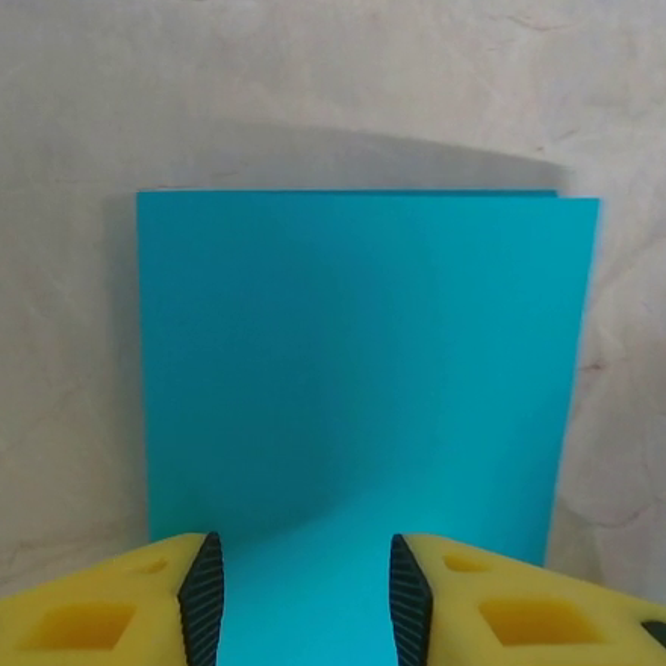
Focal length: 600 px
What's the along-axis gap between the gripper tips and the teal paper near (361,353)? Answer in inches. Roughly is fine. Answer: In the pointing direction, the distance still to close between the jaws and the teal paper near (361,353) is 1 in.
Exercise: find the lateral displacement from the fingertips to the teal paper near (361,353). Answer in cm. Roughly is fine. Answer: Taken left-right from the claw, the teal paper near (361,353) is located 1 cm to the right.
